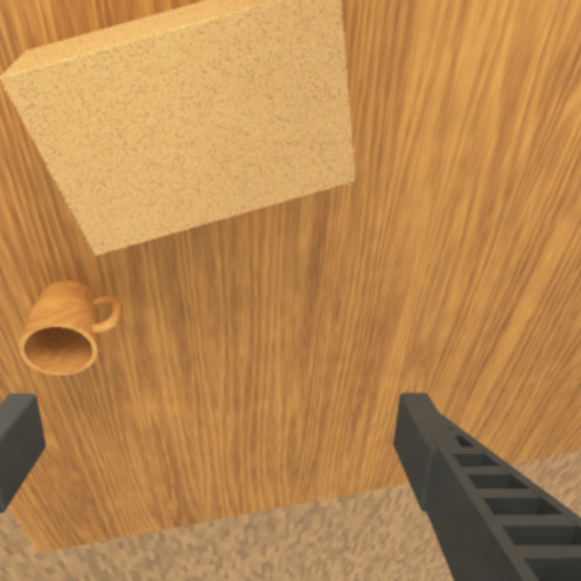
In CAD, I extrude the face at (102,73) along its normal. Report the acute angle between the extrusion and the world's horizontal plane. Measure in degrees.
90
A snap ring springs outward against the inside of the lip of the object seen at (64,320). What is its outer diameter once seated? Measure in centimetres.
6.3
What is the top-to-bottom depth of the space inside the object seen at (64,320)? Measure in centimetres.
7.3
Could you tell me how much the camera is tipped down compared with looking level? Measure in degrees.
49
